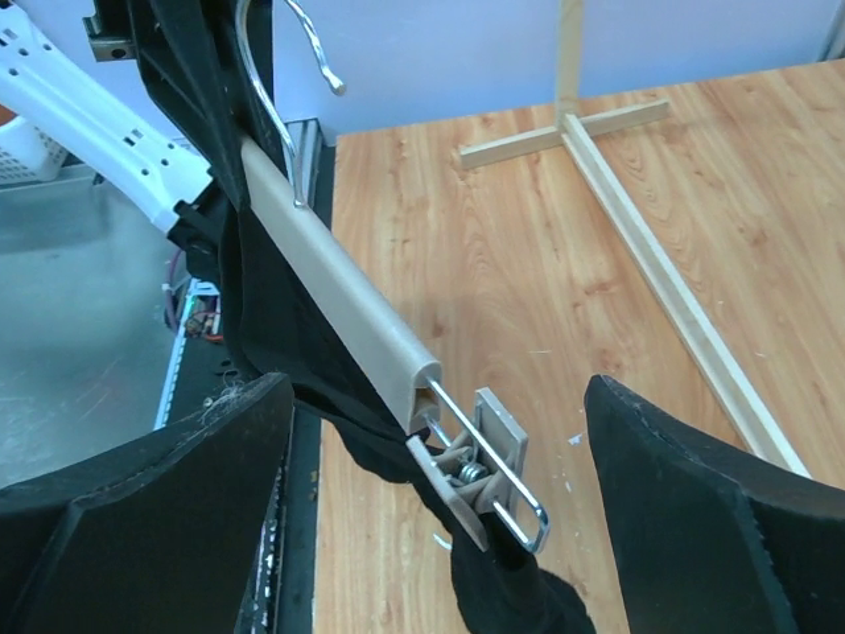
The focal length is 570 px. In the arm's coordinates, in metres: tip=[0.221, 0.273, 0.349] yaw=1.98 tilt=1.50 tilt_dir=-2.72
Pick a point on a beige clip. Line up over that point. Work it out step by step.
Beige clip: at (475, 469)
Where the gripper would land: (491, 608)
Offset right in the picture ≈ 0.009 m (measured parallel to the ground, though from here the point appears left of the landing spot)
Offset up in the picture ≈ -0.014 m (measured parallel to the ground, though from here the point appears above the landing spot)
Picture right, in the arm's axes = (cos(yaw), sin(yaw)) = (cos(1.98), sin(1.98)) = (-0.398, 0.917)
Picture up, in the arm's axes = (-sin(yaw), cos(yaw)) = (-0.917, -0.398)
Move = offset right × picture right + offset up × picture up = 0.009 × (-0.398, 0.917) + (-0.014) × (-0.917, -0.398) = (0.009, 0.014) m
New position = tip + move = (0.221, 0.273) + (0.009, 0.014) = (0.230, 0.287) m
Distance to move = √(0.009² + 0.014²) = 0.017 m
Already lined up (within 0.02 m)? 0.017 < 0.02, so yes
